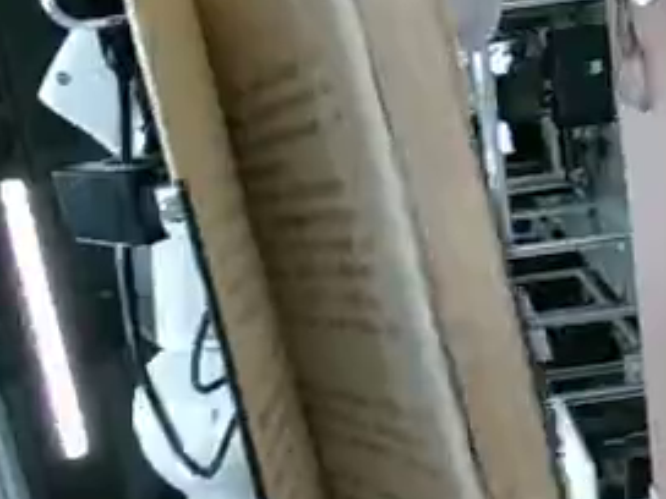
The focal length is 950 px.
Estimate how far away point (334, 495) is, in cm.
26.2
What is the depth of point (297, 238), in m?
0.232
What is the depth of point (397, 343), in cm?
20.9
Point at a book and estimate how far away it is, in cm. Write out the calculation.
Location: (302, 74)
Opposite edges: (240, 407), (526, 337)
Size in the image = sqrt((526 - 240)**2 + (407 - 337)**2) = 294 px
True size ~ 6.9 cm
Distance = focal length * true size / size in the image = 950 * 6.9 / 294 = 22.3 cm
